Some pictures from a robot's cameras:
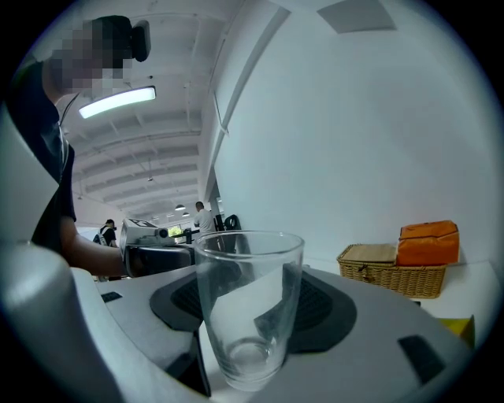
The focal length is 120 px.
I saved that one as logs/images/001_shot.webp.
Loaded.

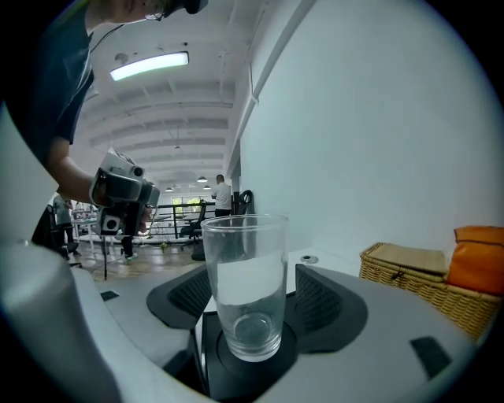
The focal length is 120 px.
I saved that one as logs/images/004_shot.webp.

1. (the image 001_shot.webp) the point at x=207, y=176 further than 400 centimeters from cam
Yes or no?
No
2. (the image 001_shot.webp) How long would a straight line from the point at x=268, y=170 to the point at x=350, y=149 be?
49.2 centimeters
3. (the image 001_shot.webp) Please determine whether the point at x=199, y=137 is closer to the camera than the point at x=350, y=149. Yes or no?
No
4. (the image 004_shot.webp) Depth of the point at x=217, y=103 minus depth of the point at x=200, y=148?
-231.6 centimeters
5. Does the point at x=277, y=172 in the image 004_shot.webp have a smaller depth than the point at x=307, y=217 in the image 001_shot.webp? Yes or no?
No
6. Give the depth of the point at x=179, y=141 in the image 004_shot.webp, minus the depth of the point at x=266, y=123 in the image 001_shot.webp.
322.0 centimeters
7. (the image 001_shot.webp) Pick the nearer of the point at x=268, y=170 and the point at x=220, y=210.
The point at x=268, y=170
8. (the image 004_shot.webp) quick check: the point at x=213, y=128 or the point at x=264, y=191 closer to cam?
The point at x=264, y=191
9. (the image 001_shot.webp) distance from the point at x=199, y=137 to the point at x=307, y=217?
334.7 centimeters
